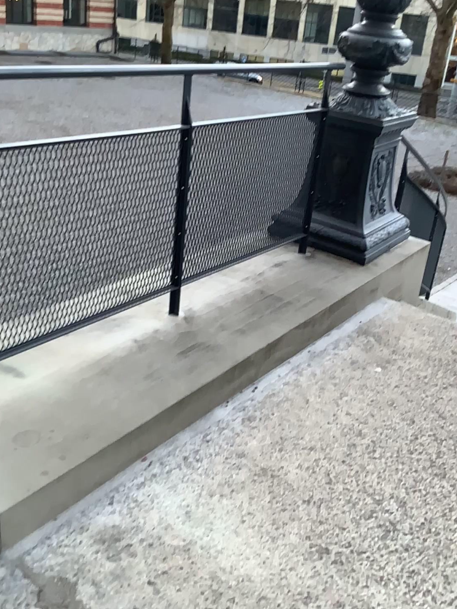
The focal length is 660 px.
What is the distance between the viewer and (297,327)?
293 cm

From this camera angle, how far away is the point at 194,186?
2.70 meters

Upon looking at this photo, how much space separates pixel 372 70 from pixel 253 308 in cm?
147

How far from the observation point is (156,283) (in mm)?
2729

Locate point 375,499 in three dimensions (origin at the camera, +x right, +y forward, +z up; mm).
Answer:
(472, 2137, -621)

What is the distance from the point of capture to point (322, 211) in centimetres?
361

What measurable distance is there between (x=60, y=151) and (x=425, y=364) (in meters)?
1.85

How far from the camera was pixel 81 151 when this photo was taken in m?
2.16

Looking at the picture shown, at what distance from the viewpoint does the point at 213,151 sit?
2.72 meters

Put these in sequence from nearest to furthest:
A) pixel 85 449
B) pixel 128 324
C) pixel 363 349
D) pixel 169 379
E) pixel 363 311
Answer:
pixel 85 449
pixel 169 379
pixel 128 324
pixel 363 349
pixel 363 311

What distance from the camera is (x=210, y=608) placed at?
1703mm

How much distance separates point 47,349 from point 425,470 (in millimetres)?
1406

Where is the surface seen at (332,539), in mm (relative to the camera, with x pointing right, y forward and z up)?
(302, 1954, -683)

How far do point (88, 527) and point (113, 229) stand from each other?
102cm

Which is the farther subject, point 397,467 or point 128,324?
point 128,324

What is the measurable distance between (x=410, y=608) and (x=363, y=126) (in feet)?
8.17

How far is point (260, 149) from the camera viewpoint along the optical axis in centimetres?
301

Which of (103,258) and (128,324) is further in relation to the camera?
(128,324)

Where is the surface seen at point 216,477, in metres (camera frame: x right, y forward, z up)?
(-0.04, 2.16, -0.55)

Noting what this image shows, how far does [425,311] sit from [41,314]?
2165 millimetres

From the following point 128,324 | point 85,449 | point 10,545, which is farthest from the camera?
point 128,324

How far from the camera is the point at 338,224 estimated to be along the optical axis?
11.7 feet
